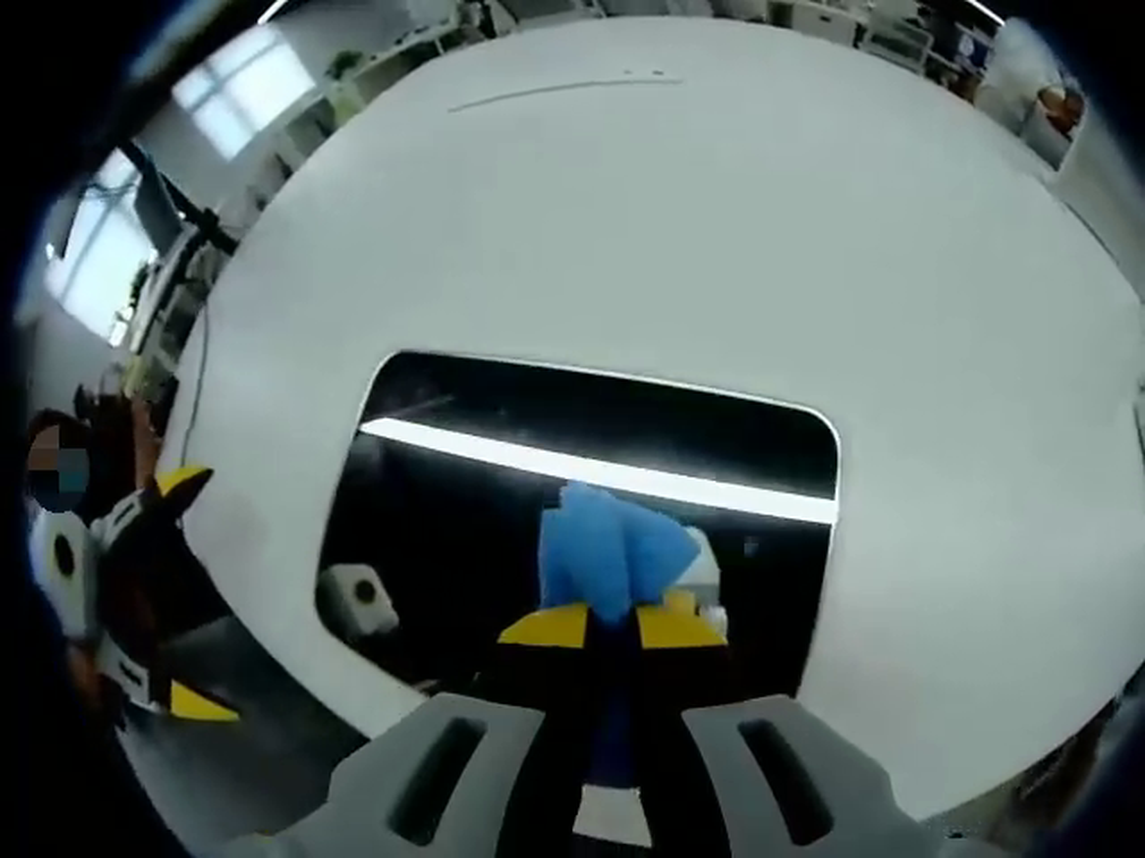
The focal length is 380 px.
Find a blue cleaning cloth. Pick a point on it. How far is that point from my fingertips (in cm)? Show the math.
Where the fingertips would meet: at (625, 589), depth ≈ 12.8 cm
Blue cleaning cloth: at (610, 553), depth ≈ 10.8 cm
Forward = object depth − fingertip depth = 10.8 − 12.8 = -2.0 cm
Right of the fingertips ≈ -0.6 cm
Down from the fingertips ≈ -2.1 cm
Total distance = √(forward² + right² + down²) = √((-2.0)² + (-0.6)² + (-2.1)²) = 3.0 cm
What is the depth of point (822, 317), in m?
0.160
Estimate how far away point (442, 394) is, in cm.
17.6
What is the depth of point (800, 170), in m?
0.197
